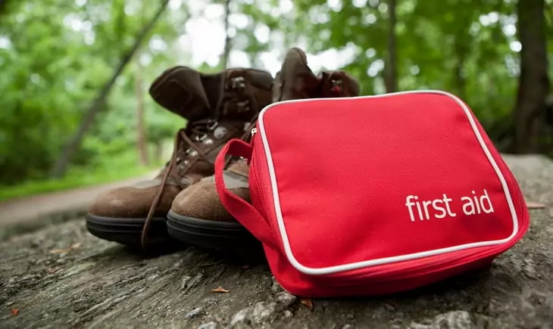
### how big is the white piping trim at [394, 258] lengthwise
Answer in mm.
180

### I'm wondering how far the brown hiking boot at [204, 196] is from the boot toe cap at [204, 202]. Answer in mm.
8

